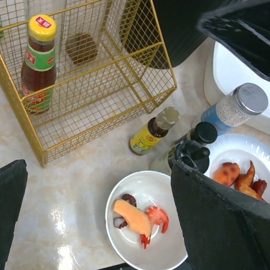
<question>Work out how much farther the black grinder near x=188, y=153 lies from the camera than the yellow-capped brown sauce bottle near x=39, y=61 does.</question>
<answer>10.4 centimetres</answer>
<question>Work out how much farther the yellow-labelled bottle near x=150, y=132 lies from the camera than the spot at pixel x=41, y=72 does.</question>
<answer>9.3 centimetres</answer>
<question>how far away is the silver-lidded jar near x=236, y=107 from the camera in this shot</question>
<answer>45.5 centimetres</answer>
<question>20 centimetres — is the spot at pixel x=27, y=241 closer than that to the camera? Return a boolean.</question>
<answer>false</answer>
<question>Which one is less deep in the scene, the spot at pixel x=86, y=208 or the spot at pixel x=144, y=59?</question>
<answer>the spot at pixel x=86, y=208</answer>
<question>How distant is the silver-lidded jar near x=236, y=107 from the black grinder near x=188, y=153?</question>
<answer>12.2 centimetres</answer>
